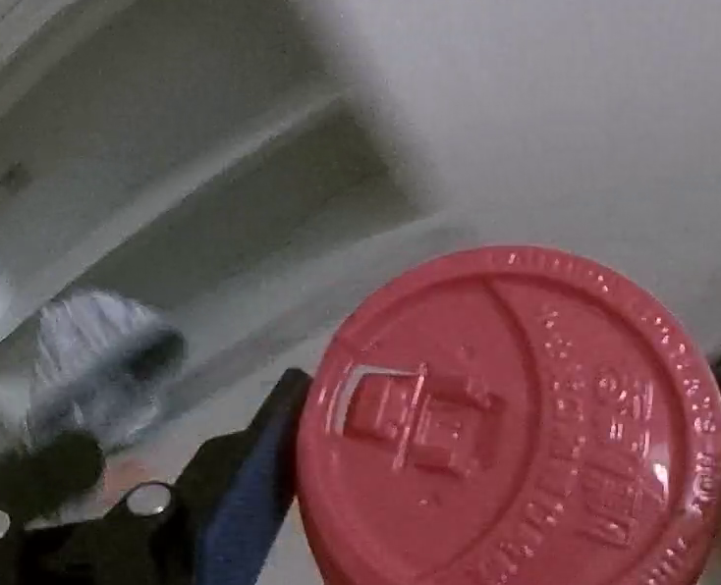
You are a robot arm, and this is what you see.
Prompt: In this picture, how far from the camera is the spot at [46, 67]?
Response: About 50.4 centimetres.

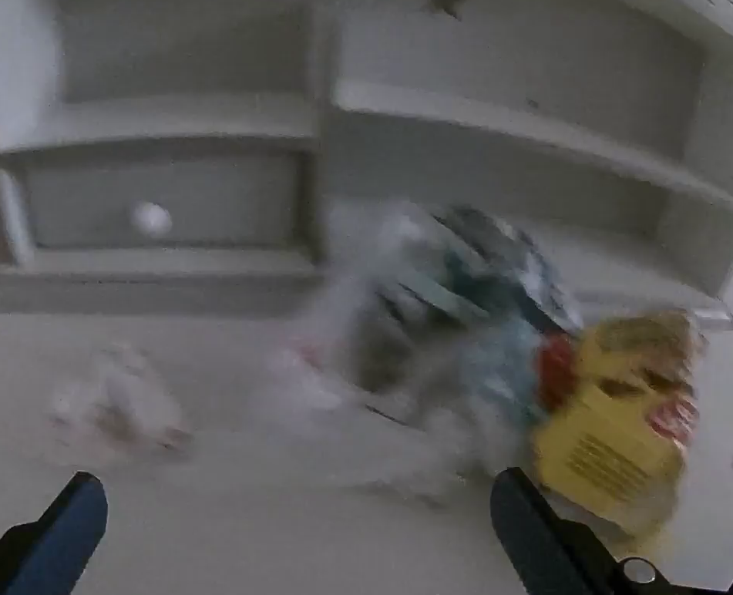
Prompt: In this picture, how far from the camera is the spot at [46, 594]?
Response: About 5.8 centimetres.

